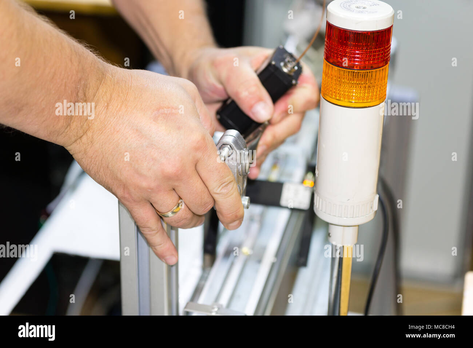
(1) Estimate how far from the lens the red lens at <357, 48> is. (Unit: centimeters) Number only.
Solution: 61.3
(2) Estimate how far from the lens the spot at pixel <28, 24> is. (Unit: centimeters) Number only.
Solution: 60.0
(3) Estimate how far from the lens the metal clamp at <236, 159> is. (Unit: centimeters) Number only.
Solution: 68.6
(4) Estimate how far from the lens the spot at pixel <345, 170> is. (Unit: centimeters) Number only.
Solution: 64.7
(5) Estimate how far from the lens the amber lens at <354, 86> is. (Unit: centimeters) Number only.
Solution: 62.4
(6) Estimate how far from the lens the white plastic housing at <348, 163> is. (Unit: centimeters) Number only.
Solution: 64.5
